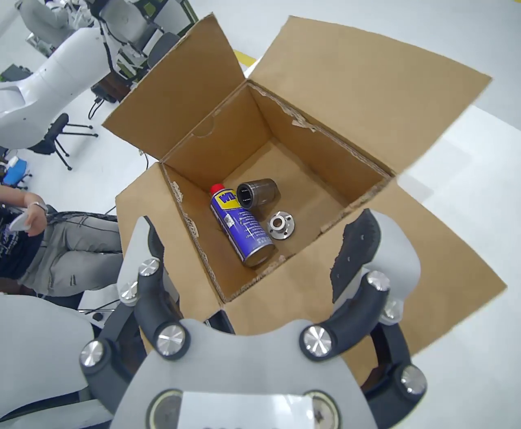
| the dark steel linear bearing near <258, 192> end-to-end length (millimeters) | 86 |
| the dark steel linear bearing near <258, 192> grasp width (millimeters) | 48 |
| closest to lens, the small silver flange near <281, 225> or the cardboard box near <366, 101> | cardboard box |
